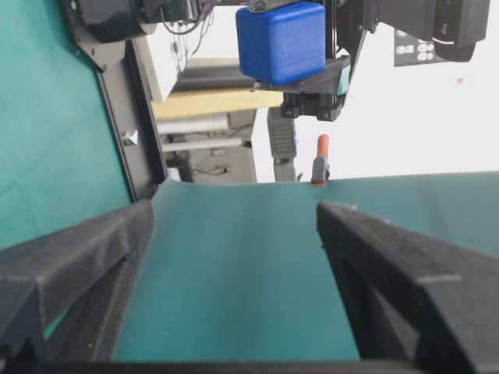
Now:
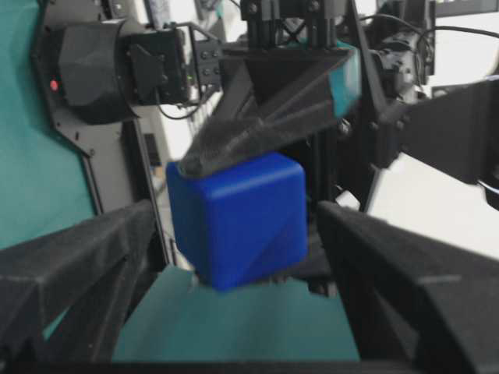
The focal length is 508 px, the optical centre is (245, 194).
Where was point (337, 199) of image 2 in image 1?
[337, 55]
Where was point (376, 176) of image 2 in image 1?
[362, 37]
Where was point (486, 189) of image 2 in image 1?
[435, 43]
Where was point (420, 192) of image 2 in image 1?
[383, 124]
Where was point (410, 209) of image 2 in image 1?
[374, 141]
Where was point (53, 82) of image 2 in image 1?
[72, 2]
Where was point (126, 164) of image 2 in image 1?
[129, 83]
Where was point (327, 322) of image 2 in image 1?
[310, 211]
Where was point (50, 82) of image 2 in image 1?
[70, 2]
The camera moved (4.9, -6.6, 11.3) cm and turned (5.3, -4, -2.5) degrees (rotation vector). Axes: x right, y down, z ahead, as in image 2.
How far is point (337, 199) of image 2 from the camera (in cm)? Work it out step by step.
Same point in image 1: (337, 55)
Lens distortion: small
Without the rotation = (337, 55) rotated by (-5.3, 4, 2.5) degrees = (377, 108)
Parallax in y = 108 - 199 = -91 px
Pixels from centre = 108 - 194 = -86 px
Depth = (focal length * move down - pixels from centre * move ahead) / parallax = (508 * (-6.6) - (-86) * 11.3) / (-91) = (-3352.8 - (-971.8)) / (-91) = -2381 / (-91) = 26.2 cm
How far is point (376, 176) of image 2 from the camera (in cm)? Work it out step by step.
Same point in image 1: (362, 37)
Lens distortion: small
Without the rotation = (362, 37) rotated by (-5.3, 4, 2.5) degrees = (403, 91)
Parallax in y = 91 - 176 = -85 px
Pixels from centre = 91 - 194 = -103 px
Depth = (focal length * move down - pixels from centre * move ahead) / parallax = (508 * (-6.6) - (-103) * 11.3) / (-85) = (-3352.8 - (-1163.9)) / (-85) = -2188.9 / (-85) = 25.8 cm
